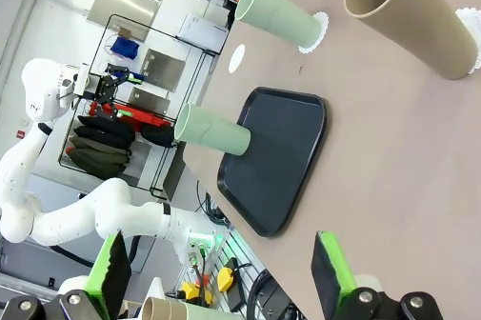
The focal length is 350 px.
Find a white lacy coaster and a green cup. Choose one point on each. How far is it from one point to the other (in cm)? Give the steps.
White lacy coaster: at (473, 19), depth: about 30.7 cm
Green cup: at (199, 127), depth: about 72.2 cm
Offset in the image plane: about 35.7 cm
Depth offset = 72.2 - 30.7 = 41.5 cm
Distance = sqrt(offset in the image plane^2 + depth offset^2) = sqrt(35.7^2 + 41.5^2) = 54.7 cm
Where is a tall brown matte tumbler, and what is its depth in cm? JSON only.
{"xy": [410, 17], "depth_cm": 25.9}
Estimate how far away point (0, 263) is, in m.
4.318
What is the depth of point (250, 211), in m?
0.680
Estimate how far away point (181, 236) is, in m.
1.063
